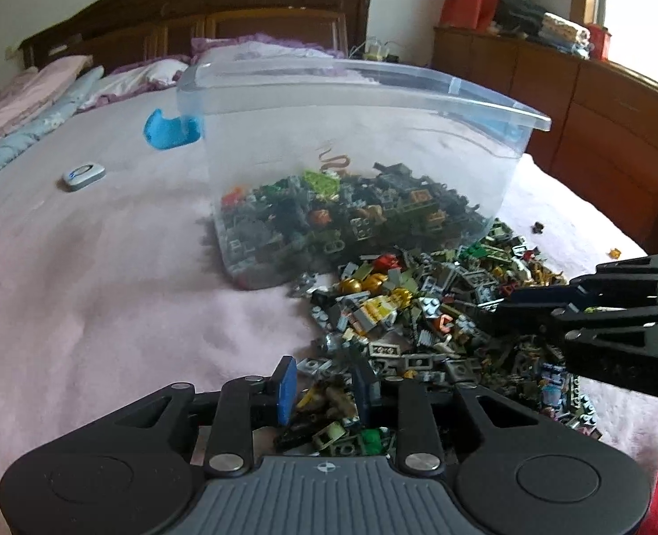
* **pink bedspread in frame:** Yes.
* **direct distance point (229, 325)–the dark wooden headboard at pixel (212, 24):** 180.8 cm.
